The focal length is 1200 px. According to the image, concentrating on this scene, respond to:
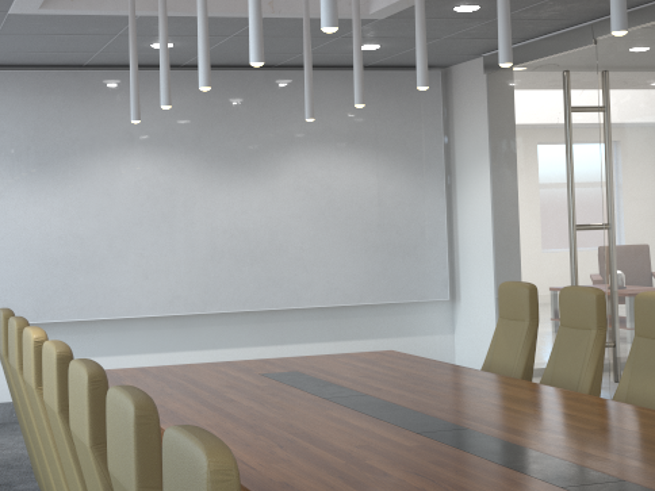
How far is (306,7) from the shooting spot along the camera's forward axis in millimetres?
8970

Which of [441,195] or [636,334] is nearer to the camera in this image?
[636,334]

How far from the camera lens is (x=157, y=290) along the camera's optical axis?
470 inches

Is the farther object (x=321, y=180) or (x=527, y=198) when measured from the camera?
(x=321, y=180)

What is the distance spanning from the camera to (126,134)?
11.8 meters

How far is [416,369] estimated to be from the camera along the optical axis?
7.76 m

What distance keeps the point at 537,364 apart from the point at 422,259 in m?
1.93

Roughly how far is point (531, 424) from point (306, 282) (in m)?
6.95

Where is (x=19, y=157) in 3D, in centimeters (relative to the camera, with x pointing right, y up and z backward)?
(-299, 85, -1146)

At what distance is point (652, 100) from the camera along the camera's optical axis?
9739mm

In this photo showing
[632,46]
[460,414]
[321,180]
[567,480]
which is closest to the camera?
[567,480]

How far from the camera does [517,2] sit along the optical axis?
933 centimetres

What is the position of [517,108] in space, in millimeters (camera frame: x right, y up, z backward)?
(1832, 1326, -11745)

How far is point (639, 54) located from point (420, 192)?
11.7 ft

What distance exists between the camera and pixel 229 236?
1221cm

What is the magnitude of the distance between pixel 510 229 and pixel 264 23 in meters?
3.60

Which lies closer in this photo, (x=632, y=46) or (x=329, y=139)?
(x=632, y=46)

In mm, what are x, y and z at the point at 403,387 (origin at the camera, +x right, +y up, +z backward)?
(434, -814, -6974)

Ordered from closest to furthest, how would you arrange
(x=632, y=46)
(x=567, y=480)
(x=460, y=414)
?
(x=567, y=480) → (x=460, y=414) → (x=632, y=46)

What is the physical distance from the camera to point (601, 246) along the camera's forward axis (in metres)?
10.5

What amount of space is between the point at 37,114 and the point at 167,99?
435cm

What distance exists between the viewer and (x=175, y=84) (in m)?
12.0

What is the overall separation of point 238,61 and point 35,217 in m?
2.55
